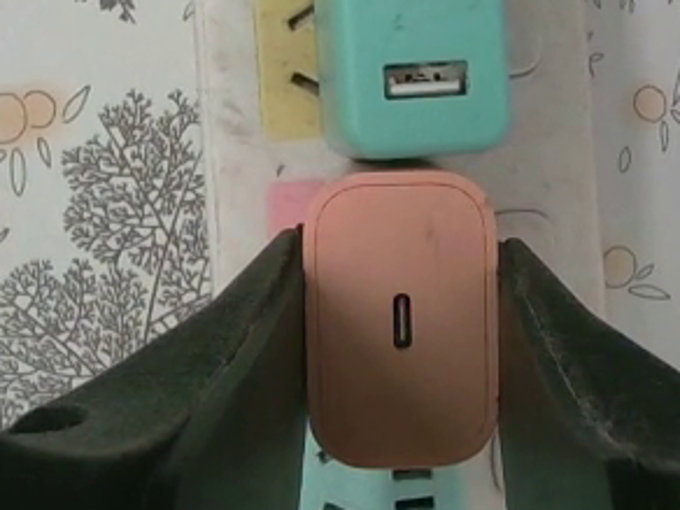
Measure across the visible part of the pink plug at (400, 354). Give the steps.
True size ≈ 4.3 cm
Endpoints: (400, 168), (400, 469)
Apparent size = 469 - 168 = 301 px
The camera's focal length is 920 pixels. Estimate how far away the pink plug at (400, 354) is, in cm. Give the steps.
Depth = focal length · true size / apparent size = 920 · 4.3 / 301 = 13.1 cm
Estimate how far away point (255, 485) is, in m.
0.092
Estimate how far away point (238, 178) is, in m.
0.176
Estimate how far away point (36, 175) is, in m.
0.201
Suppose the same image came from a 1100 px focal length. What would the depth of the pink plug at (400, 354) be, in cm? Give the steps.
Depth = focal length · true size / apparent size = 1100 · 4.3 / 301 = 15.7 cm
